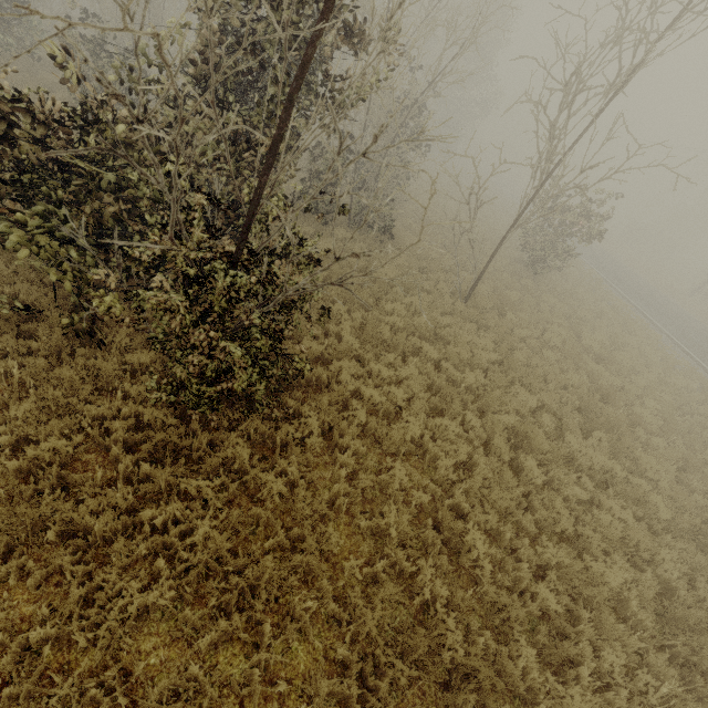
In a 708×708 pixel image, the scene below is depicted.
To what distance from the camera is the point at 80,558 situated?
402cm

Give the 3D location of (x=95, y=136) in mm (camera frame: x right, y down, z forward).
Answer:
(-2024, -1703, 2773)

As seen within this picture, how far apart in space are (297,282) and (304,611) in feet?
13.6

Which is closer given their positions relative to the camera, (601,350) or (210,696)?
(210,696)

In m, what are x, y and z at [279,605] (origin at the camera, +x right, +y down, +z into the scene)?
(-0.92, 3.09, 4.35)

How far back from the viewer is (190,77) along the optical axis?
535 cm

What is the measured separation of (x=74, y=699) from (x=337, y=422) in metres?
4.38

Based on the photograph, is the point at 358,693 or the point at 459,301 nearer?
the point at 358,693

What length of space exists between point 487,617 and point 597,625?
183cm

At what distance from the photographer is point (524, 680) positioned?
14.7 ft

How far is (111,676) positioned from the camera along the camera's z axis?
3.28 m

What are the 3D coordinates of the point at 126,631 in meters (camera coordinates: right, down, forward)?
(-2.18, 2.66, 3.39)

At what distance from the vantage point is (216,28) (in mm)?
5102

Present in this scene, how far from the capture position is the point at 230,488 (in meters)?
4.98

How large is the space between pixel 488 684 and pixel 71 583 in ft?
15.7

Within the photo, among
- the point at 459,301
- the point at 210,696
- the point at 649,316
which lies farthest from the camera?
the point at 649,316

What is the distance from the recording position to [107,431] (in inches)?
206

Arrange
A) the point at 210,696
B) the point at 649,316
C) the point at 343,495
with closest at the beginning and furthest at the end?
the point at 210,696 → the point at 343,495 → the point at 649,316

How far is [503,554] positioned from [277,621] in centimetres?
375

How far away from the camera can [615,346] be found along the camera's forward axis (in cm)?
1495

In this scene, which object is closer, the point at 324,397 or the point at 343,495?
the point at 343,495
